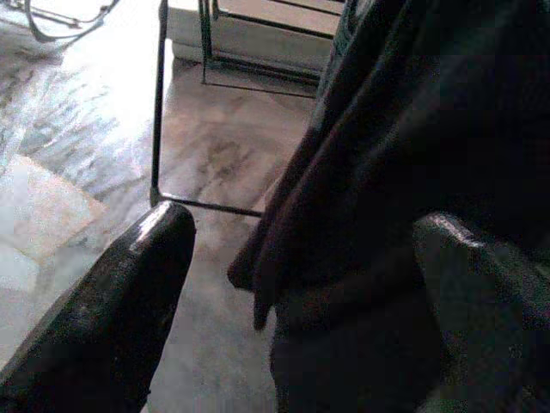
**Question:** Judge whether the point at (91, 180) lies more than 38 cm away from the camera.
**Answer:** Yep.

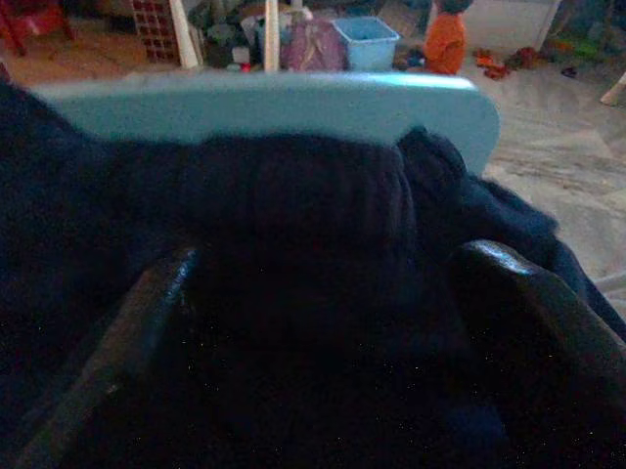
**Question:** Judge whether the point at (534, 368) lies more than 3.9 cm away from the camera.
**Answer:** Yep.

